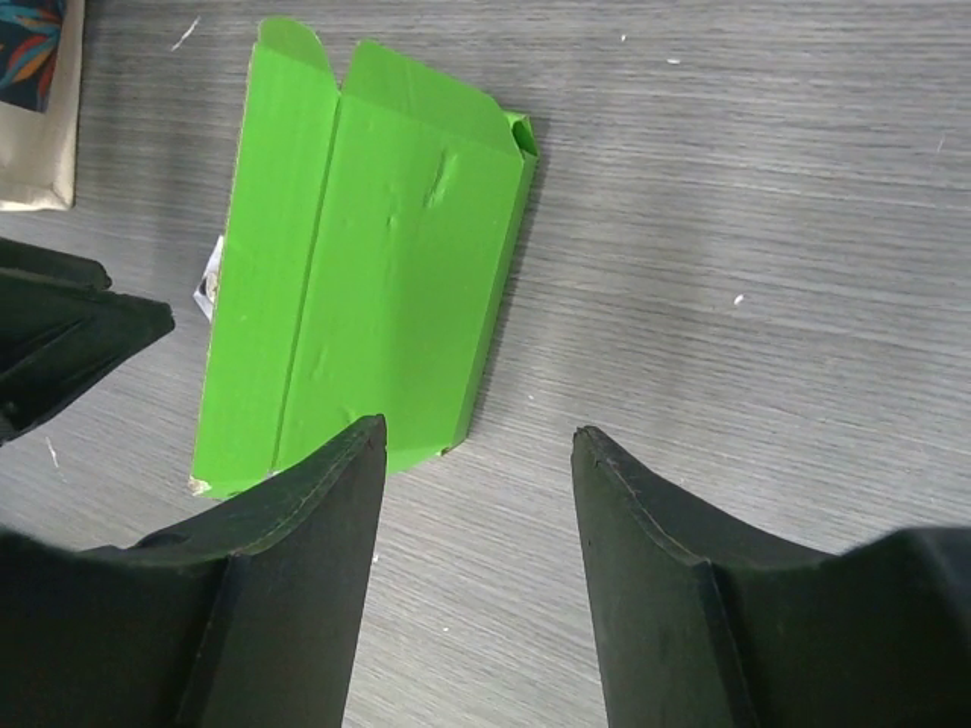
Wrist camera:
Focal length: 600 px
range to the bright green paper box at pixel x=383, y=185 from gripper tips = 3.3 inches.
